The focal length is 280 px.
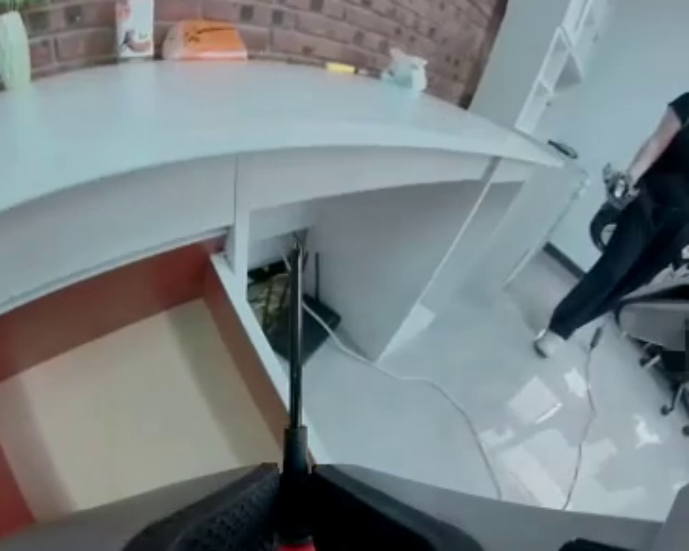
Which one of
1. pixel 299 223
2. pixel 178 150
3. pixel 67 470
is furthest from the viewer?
pixel 299 223

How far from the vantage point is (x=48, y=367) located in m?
0.184

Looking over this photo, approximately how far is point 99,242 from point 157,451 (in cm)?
21.7

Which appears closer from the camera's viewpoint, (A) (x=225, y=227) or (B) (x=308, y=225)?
(A) (x=225, y=227)

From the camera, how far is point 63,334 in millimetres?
181

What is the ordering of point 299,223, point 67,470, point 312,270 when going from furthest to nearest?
point 312,270 → point 299,223 → point 67,470

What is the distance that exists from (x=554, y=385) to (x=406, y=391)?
832mm

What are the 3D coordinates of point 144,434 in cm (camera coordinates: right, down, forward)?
(-19.6, 15.6, 21.1)

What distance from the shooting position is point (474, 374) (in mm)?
1053

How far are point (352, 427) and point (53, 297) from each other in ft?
2.581

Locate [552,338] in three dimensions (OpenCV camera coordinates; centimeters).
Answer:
(109.9, 28.8, 136.1)

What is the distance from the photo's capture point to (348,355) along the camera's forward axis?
935 mm

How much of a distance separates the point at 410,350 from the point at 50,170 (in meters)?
1.077

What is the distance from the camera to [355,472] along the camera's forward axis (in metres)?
0.087

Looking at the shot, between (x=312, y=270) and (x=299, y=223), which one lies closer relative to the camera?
(x=299, y=223)

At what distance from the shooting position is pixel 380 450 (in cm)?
73.2

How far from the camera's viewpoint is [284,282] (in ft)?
3.470

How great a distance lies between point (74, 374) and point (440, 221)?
69.4 cm

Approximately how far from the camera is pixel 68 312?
0.550ft

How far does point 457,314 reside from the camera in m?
1.278

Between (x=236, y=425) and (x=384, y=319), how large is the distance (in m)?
0.638

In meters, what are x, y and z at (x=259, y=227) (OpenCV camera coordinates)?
(-0.232, -0.139, 0.779)
